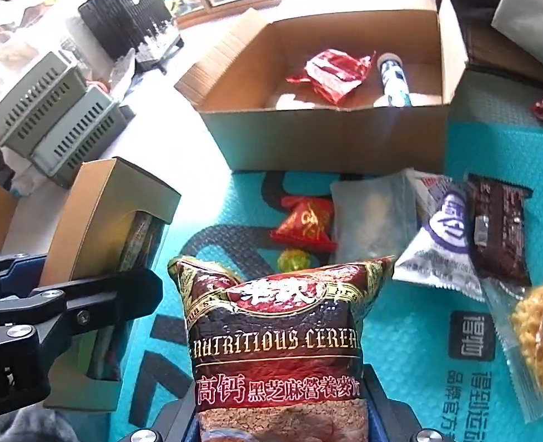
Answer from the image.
Is the separation between the surface at (292, 116) and the camera under 0.7m? Reply YES or NO.
Answer:
YES.
checking depth order, the surface at (382, 13) or the surface at (476, 415) nearer the camera? Tell me briefly.
Answer:
Going with the surface at (476, 415).
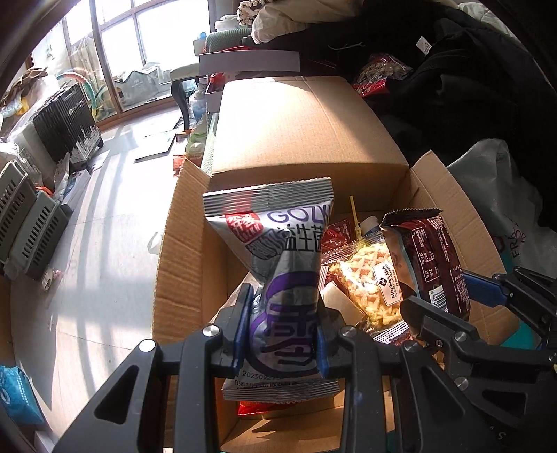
Is the separation between the surface at (327, 366) and the camera under 0.14m? Reply YES or NO.
Answer:
YES.
checking depth order, the surface at (459, 192) or the surface at (108, 338) nearer the camera? Tell me briefly.
Answer:
Going with the surface at (459, 192).
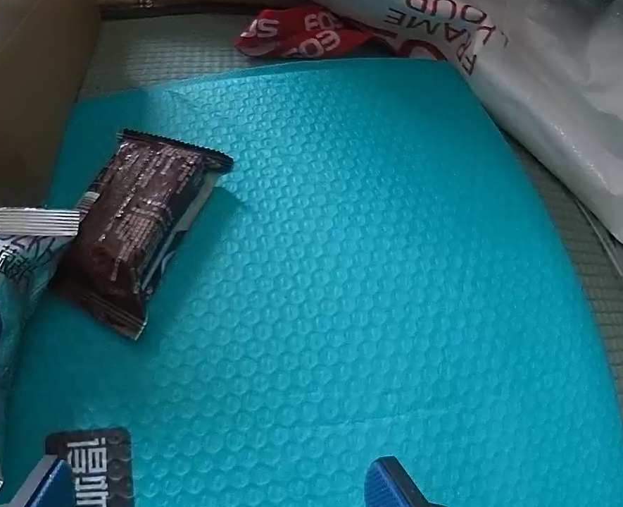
Is the separation between the surface at (191, 359) and the camera under 0.2m? Reply YES or NO.
Answer:
YES.
checking depth order, the surface at (512, 400) or the surface at (391, 104) nearer the camera? Tell me briefly.
Answer:
Going with the surface at (512, 400).
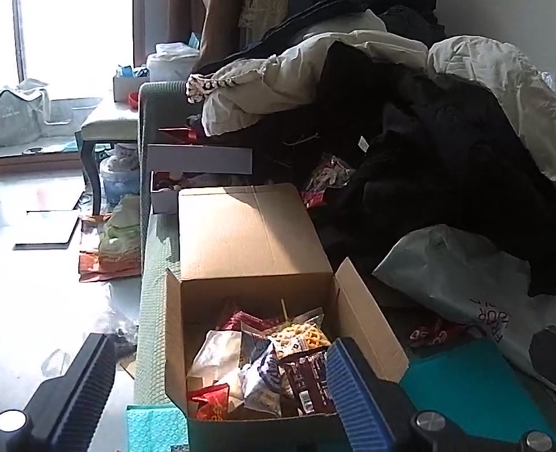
Is the separation between the surface at (463, 246) and the camera under 1m? Reply YES or NO.
Answer:
YES.
checking depth order, the surface at (50, 296) or the surface at (159, 174) nearer the camera? Tell me briefly.
Answer:
Going with the surface at (159, 174).
